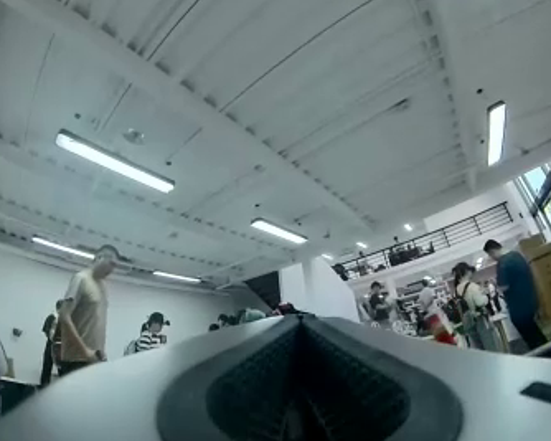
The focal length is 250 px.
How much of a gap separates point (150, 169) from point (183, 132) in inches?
29.22

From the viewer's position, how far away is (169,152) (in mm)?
2481

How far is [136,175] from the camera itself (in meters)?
2.219

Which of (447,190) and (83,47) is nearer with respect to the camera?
(83,47)

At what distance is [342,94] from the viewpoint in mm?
1973

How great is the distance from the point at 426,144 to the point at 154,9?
9.935 ft

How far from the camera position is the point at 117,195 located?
303.9 centimetres

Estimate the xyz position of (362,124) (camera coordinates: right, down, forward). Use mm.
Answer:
(872, -965, 2308)

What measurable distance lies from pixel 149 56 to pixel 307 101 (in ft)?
4.384

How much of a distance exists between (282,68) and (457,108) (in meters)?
1.816

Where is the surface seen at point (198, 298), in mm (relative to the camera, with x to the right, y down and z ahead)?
(-1771, 1799, 5629)

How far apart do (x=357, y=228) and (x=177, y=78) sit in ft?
12.809

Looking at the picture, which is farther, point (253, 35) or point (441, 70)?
point (441, 70)

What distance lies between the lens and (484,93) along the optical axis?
6.199 feet

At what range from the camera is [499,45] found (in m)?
1.393

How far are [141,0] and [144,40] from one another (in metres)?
0.290

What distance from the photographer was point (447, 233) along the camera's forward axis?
16.924ft

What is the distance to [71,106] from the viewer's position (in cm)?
179.2

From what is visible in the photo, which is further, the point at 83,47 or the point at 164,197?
the point at 164,197

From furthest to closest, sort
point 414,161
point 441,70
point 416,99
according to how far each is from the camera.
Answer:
point 414,161 → point 416,99 → point 441,70

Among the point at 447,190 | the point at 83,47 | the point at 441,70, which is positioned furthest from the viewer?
the point at 447,190

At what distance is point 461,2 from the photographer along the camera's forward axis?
1135mm

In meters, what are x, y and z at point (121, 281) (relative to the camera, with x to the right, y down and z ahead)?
(-3.111, 1.269, 4.657)
